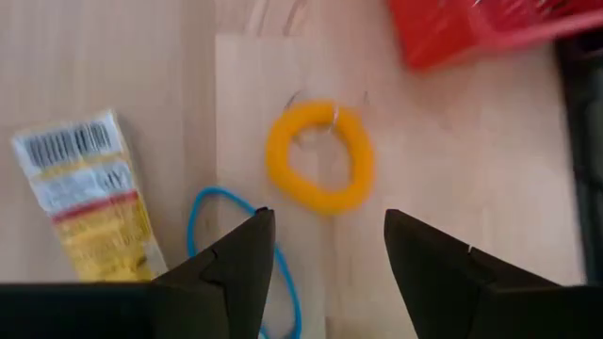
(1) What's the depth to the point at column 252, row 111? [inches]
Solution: The point at column 252, row 111 sits about 5.4 inches away.
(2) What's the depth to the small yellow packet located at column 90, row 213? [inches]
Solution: The small yellow packet located at column 90, row 213 sits about 4.1 inches away.
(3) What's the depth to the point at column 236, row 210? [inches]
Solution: The point at column 236, row 210 sits about 5.1 inches away.
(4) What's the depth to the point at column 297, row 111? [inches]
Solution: The point at column 297, row 111 sits about 5.5 inches away.
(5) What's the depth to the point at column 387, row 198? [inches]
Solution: The point at column 387, row 198 sits about 5.7 inches away.
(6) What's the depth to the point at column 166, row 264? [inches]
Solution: The point at column 166, row 264 sits about 4.8 inches away.
